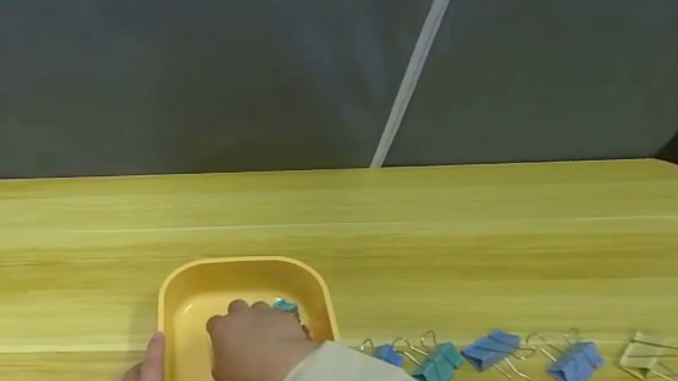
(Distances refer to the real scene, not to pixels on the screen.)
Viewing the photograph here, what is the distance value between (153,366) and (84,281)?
0.613ft

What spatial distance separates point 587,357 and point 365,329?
0.653 ft

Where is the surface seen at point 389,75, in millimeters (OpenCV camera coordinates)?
(49, -134, 650)

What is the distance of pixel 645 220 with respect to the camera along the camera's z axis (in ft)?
2.50

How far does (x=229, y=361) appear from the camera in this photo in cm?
42.9

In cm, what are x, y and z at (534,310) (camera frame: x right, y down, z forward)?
(19.1, 13.7, 65.3)

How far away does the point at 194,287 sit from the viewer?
1.848 ft

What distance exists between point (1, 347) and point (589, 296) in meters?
0.61

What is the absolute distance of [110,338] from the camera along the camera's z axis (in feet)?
1.79

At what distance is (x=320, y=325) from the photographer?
0.58m

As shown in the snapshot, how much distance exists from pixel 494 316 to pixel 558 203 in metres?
0.21

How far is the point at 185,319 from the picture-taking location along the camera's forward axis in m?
0.56

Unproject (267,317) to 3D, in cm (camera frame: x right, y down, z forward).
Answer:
(-5.4, 11.1, 44.8)

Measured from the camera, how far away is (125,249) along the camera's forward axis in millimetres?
618

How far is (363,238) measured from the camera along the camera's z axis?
0.69 metres

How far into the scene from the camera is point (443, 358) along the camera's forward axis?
1.908ft
